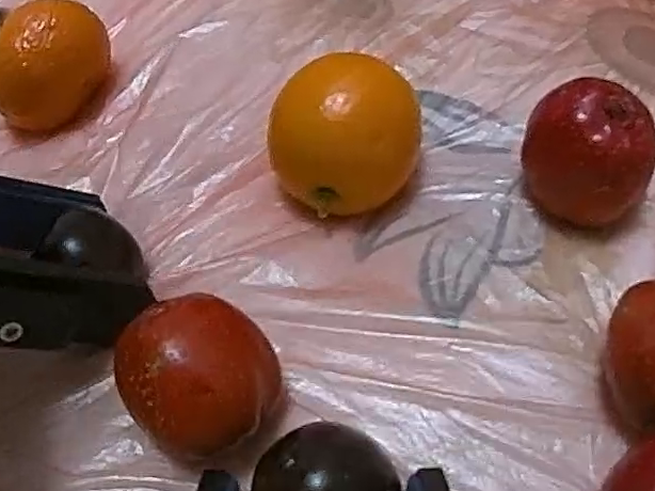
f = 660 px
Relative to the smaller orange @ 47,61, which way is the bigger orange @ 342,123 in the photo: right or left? right
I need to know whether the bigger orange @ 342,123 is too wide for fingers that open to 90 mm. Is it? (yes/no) No
